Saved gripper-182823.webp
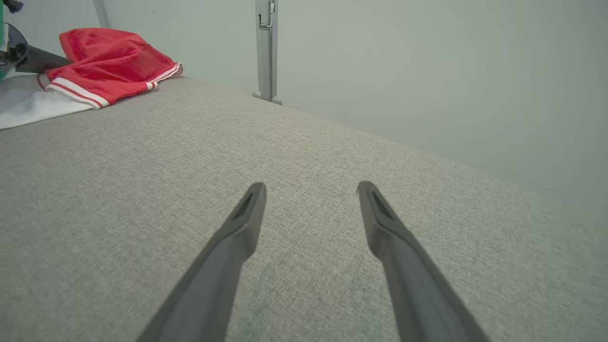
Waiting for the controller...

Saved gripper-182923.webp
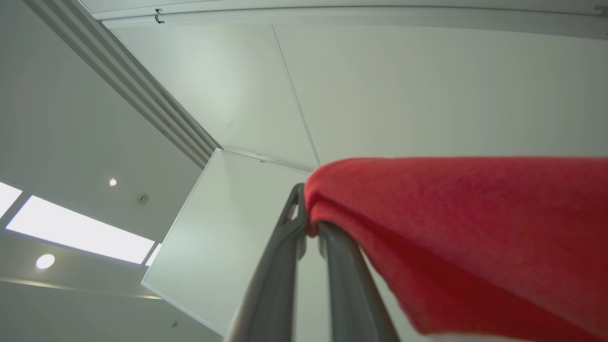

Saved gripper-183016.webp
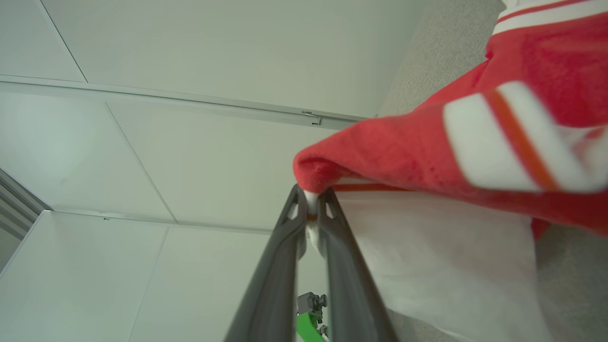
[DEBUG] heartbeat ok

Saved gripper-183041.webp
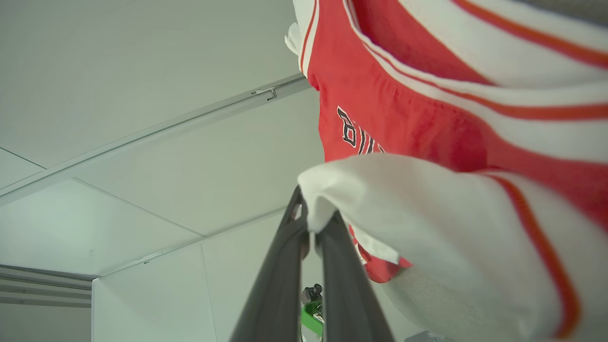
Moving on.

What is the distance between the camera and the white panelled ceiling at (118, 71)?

Roughly 21.7 inches.

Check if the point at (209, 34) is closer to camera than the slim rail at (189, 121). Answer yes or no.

Yes.

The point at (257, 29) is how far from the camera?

Roughly 23.3 inches.

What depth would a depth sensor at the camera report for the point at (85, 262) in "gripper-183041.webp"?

Roughly 49.1 inches.

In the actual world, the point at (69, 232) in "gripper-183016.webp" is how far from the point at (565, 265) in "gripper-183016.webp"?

Roughly 74.2 inches.

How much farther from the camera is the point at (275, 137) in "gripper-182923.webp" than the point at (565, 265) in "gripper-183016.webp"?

39.6 inches.

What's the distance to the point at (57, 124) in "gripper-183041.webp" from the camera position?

Roughly 23.5 inches.

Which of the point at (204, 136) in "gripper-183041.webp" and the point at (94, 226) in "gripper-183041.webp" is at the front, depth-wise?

The point at (204, 136) in "gripper-183041.webp".

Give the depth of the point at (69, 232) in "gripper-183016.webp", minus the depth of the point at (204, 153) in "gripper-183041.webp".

15.4 inches.

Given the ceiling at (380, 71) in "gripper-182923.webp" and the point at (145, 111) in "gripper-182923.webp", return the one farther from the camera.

The point at (145, 111) in "gripper-182923.webp".

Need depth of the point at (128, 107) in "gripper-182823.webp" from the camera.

Roughly 10.9 inches.

